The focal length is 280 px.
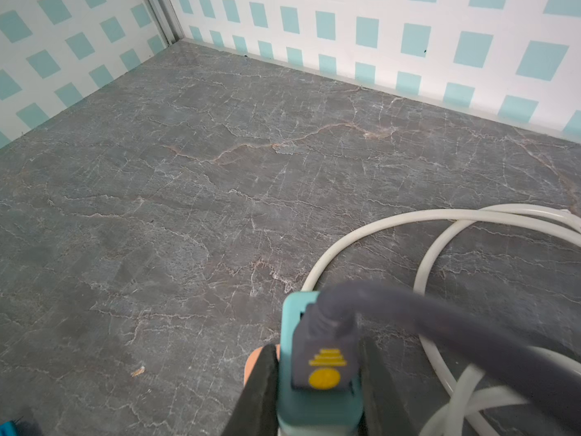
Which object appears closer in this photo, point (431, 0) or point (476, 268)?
point (476, 268)

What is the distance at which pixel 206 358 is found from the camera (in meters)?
0.188

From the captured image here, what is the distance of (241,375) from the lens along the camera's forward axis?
0.582 ft

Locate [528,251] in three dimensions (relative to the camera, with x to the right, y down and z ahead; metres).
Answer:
(0.168, 0.022, 0.181)

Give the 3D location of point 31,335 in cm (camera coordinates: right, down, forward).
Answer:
(-19.1, 8.1, 22.2)

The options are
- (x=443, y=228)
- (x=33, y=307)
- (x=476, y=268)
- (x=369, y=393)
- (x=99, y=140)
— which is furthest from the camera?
(x=99, y=140)

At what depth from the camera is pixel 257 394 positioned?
66 mm

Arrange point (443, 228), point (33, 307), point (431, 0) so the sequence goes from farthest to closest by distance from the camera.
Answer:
point (431, 0)
point (33, 307)
point (443, 228)

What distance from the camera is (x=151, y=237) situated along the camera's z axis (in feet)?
0.836

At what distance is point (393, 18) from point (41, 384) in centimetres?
43.4

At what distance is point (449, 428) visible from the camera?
0.412ft

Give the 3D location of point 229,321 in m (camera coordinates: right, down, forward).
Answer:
(-0.042, 0.067, 0.198)

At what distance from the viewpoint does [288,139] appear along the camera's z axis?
29.7cm

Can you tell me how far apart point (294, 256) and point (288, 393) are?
0.479 feet

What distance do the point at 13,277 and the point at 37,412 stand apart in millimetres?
124

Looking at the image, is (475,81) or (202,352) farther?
(475,81)

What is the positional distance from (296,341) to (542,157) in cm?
27.5

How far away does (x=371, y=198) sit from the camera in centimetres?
23.3

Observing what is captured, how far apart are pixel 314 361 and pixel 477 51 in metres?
0.334

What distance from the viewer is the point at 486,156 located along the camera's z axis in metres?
0.235

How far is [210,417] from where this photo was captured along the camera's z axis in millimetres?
168

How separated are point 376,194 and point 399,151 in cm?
5.7

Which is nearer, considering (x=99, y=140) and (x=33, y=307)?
(x=33, y=307)
